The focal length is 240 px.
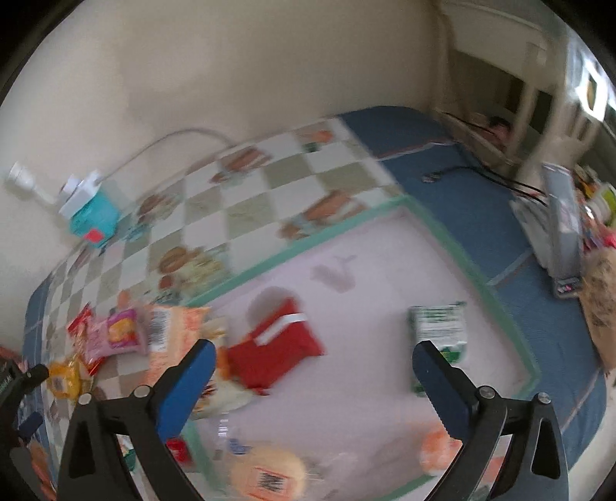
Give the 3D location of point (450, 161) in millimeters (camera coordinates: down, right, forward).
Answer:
(-166, 209, 284)

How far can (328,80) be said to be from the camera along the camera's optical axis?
31.7cm

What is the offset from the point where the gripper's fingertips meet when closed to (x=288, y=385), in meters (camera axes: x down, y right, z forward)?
(0.060, -0.021, 0.055)

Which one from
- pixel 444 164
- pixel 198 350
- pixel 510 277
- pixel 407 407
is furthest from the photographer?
pixel 444 164

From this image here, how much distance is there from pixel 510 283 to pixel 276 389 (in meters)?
0.26

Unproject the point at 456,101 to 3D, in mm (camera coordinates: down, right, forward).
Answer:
(-376, 318, 347)

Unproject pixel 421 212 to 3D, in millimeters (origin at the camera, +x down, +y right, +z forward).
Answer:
(-59, 110, 214)

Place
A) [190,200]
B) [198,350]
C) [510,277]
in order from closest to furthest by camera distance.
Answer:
[198,350] → [510,277] → [190,200]

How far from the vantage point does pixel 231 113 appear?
1.044 feet

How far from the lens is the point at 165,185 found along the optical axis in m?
0.35

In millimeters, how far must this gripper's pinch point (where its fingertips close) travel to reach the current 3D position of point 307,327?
63

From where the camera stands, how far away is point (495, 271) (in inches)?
7.94

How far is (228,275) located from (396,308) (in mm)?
173

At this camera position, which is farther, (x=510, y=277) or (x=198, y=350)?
(x=510, y=277)

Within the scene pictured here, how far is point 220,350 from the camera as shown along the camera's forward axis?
186 mm

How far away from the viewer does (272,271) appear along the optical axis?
8.97 inches

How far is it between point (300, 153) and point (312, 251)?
0.18 meters

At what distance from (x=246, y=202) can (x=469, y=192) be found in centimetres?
30.0

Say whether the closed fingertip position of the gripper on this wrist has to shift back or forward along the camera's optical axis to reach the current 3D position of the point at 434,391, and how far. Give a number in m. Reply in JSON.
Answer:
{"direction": "back", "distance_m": 0.052}

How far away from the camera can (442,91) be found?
0.33 meters

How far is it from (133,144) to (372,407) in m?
0.50

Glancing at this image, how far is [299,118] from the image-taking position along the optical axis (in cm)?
36.8

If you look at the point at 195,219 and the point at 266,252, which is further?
the point at 195,219

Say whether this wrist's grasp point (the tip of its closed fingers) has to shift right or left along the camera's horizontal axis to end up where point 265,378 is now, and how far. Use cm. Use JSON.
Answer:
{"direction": "left", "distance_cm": 3.8}

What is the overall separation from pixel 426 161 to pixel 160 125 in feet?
1.39

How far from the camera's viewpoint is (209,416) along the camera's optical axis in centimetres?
16.9

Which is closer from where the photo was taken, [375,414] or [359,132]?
[375,414]
